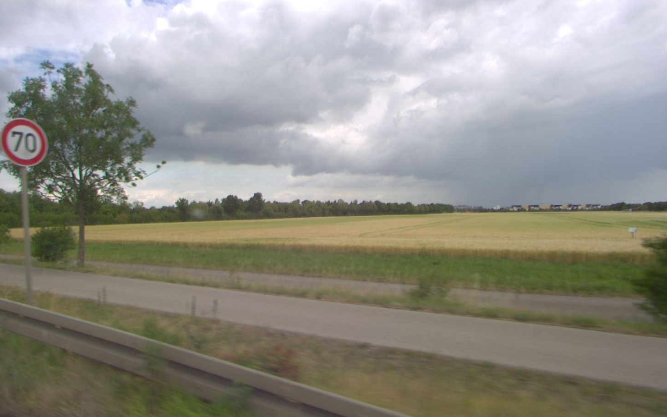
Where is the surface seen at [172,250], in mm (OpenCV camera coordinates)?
(-9713, 2465, 26349)

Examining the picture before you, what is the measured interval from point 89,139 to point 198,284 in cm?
589

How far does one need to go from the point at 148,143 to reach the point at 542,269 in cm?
1461

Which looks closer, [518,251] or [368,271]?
[368,271]

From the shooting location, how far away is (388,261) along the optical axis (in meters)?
19.3

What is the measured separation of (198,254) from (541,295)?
56.4ft

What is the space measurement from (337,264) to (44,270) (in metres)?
10.8

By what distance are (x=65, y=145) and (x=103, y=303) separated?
277 inches

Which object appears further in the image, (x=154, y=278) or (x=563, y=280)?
(x=563, y=280)

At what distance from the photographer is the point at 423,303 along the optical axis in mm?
8541

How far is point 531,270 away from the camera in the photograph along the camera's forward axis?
55.2 feet

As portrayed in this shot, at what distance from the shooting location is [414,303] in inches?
337

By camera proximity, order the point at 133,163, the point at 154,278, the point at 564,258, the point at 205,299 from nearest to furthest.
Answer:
the point at 205,299
the point at 154,278
the point at 133,163
the point at 564,258

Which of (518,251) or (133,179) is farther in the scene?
(518,251)

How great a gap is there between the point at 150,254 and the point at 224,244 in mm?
4608

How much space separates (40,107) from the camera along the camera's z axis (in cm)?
1241

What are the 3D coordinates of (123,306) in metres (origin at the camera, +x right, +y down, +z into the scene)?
(-3.87, 1.74, 8.01)

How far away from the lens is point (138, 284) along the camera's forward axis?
1074cm

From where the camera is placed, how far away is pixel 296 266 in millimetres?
17927

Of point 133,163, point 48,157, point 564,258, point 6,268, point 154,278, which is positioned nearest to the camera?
point 48,157

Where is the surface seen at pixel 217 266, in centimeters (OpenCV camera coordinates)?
(-503, 242, 1914)

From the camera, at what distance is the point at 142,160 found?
1555cm

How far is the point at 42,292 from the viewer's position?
9.22 metres
